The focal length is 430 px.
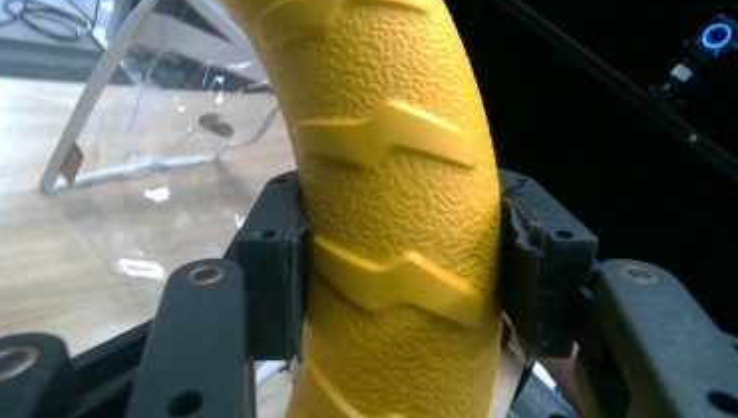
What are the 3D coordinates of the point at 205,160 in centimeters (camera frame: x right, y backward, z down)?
(-19.3, -51.1, -5.8)

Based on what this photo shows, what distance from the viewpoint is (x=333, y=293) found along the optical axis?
86mm

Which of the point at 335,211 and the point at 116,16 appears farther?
the point at 116,16

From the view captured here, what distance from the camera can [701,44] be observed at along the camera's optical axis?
108.3cm

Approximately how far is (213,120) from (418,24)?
0.43 metres

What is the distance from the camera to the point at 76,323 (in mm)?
297

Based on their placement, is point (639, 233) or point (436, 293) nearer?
point (436, 293)

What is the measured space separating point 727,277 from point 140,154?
1.42 m

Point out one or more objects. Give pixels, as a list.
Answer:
- yellow ring [386, 172]

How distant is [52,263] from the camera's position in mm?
319

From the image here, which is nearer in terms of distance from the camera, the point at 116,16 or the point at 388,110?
the point at 388,110

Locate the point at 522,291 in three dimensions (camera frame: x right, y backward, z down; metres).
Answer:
(0.030, -0.085, 0.016)

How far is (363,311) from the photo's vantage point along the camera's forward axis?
0.275 ft

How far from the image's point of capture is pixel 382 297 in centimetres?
8.2

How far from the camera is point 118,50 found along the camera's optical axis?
312 mm

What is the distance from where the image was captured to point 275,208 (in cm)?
8.8

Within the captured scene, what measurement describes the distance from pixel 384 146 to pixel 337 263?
2.4cm

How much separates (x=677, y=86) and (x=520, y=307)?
135.4 cm
